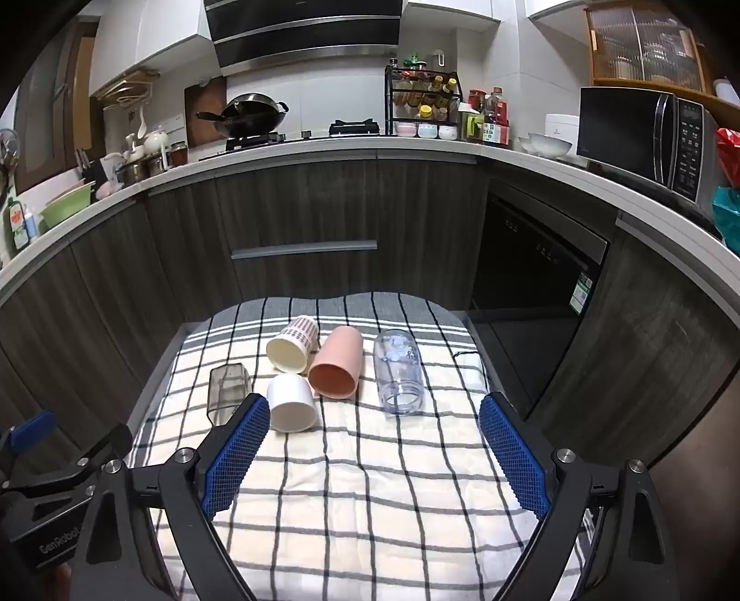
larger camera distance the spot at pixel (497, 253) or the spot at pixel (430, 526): the spot at pixel (497, 253)
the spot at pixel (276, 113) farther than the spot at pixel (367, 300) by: 0.268 metres
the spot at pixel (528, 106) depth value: 0.743 metres
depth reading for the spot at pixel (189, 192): 0.842 metres
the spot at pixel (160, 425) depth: 0.347 metres
